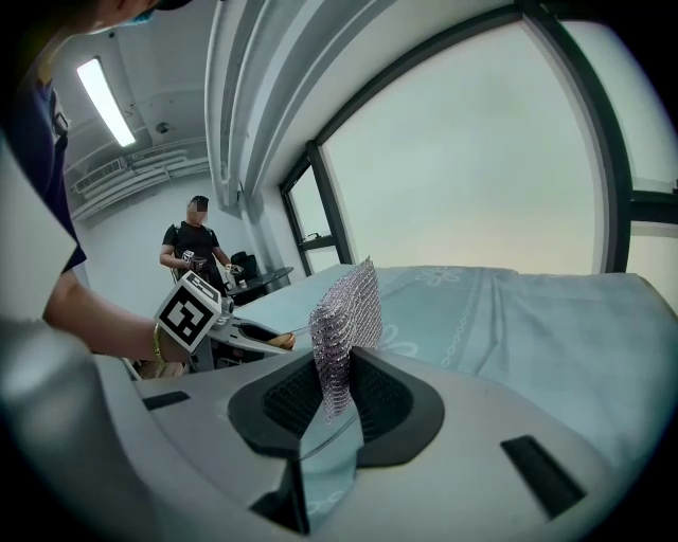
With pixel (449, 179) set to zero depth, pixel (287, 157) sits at 695 millimeters.
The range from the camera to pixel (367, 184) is 1017 millimeters.
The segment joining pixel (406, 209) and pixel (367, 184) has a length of 338 millimeters.
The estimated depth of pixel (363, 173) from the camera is 993 millimeters.
